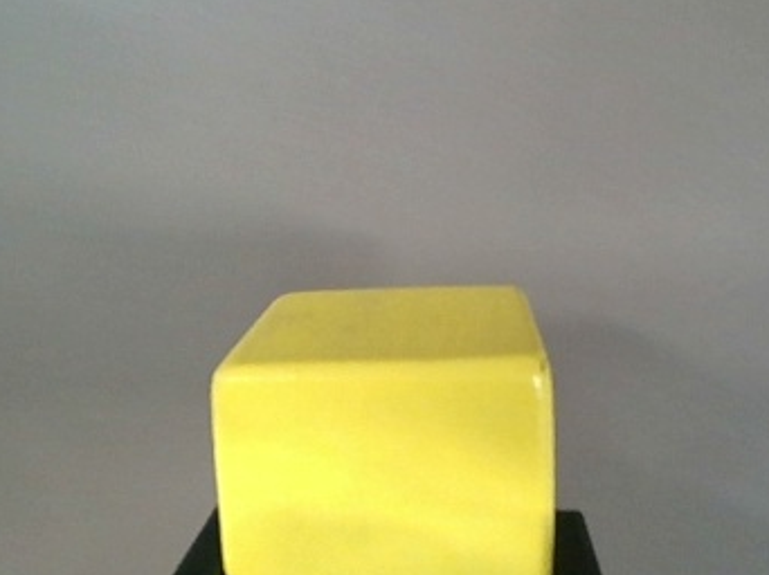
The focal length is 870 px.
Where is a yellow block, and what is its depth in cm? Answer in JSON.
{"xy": [378, 416], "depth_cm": 12.3}
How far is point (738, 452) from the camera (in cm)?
23.6
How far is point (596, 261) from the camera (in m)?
0.228
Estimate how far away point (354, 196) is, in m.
0.225
